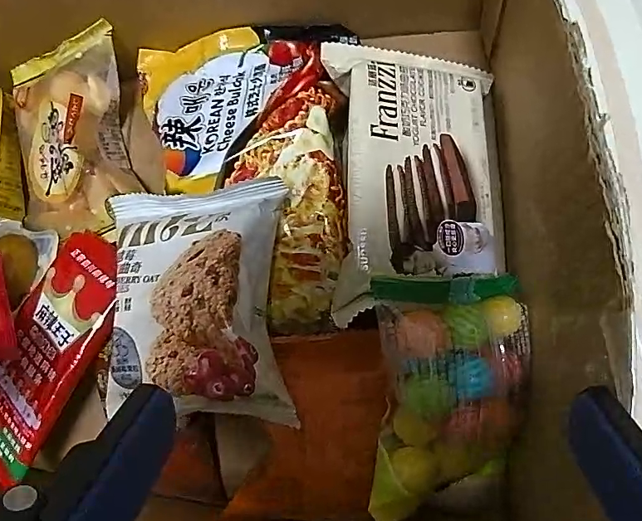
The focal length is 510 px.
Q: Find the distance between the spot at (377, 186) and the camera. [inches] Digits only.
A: 8.9
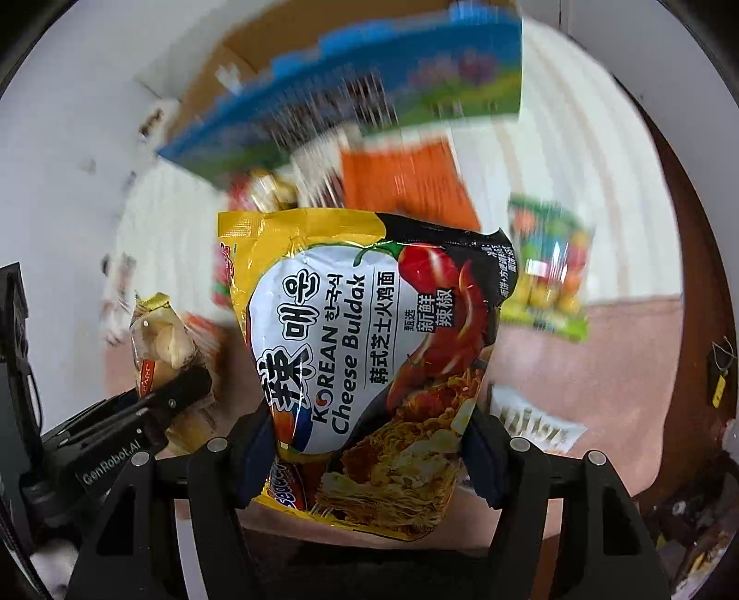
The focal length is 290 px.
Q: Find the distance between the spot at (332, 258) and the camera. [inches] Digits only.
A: 3.1
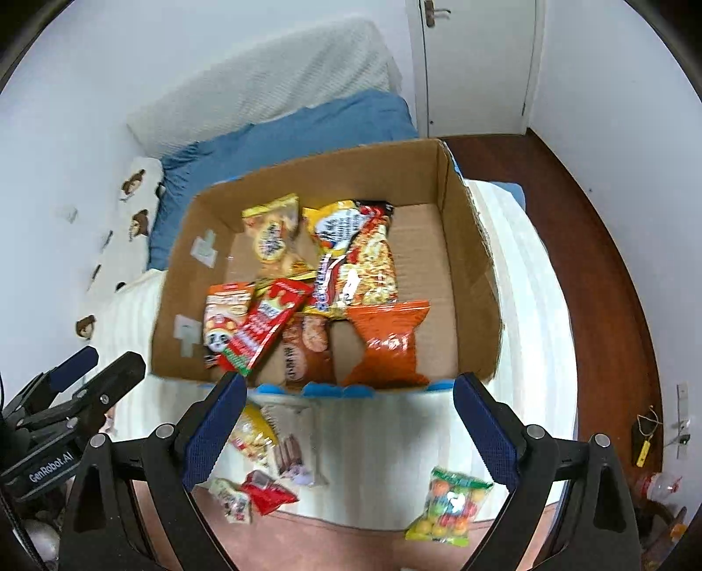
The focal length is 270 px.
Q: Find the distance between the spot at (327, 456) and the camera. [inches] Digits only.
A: 12.1
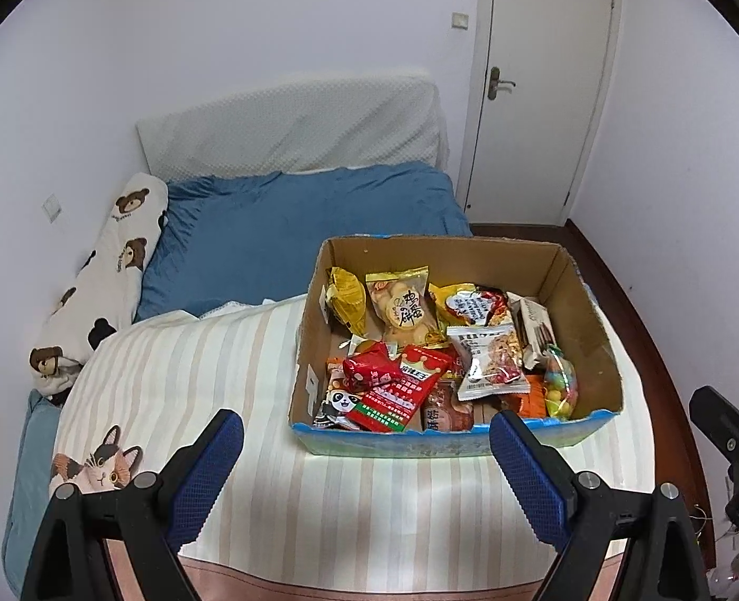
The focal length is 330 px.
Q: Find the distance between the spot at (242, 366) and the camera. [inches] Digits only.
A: 16.8
